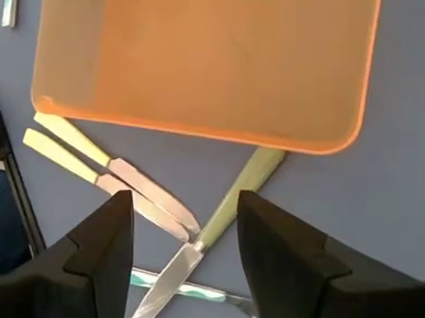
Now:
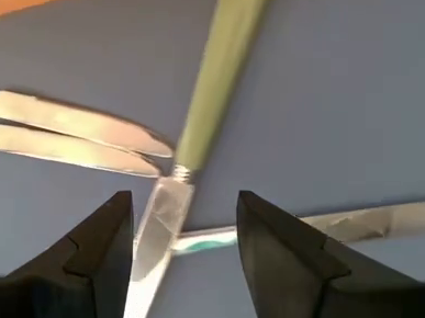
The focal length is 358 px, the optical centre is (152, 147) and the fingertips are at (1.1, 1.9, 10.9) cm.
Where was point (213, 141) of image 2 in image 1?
[223, 234]
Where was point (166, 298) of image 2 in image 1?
out of view
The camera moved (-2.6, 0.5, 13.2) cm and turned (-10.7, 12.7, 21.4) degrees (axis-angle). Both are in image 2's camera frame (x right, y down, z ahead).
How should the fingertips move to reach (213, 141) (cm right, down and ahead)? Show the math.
Same point in image 1: (223, 234)
Lens distortion: small
With the camera's turn undone = (223, 234) rotated by (10.7, -12.7, -21.4) degrees = (157, 150)
Shift in x = 157 - 213 = -56 px
Pixels from centre = 157 - 152 = 5 px
Depth = (focal length * move right - pixels from centre * move ahead) / shift = (358 * (-2.6) - 5 * 13.2) / (-56) = (-930.8 - 66) / (-56) = -996.8 / (-56) = 17.8 cm
Right of the camera = (x - centre x) * depth / focal length = (213 - 152) * 17.8 / 358 = 3.0 cm
Down from the camera = (y - centre y) * depth / focal length = (141 - 147) * 17.8 / 358 = -0.3 cm
Offset = (right, down, depth) - fingertips = (3.0, -0.3, 17.8) - (1.1, 1.9, 10.9) = (1.9, -2.2, 6.9) cm
Would the fingertips close on that exact spot? no
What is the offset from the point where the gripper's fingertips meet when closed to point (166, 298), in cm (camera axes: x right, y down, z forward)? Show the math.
Same point in image 1: out of view, so can't triangulate
Depth: about 21.0 cm
Right of the camera = (x - centre x) * depth / focal length = (166 - 152) * 21.0 / 358 = 0.8 cm
Down from the camera = (y - centre y) * depth / focal length = (298 - 147) * 21.0 / 358 = 8.9 cm
Offset = (right, down, depth) - fingertips = (0.8, 8.9, 21.0) - (1.1, 1.9, 10.9) = (-0.3, 7.0, 10.1) cm
Would the fingertips close on that exact spot? no
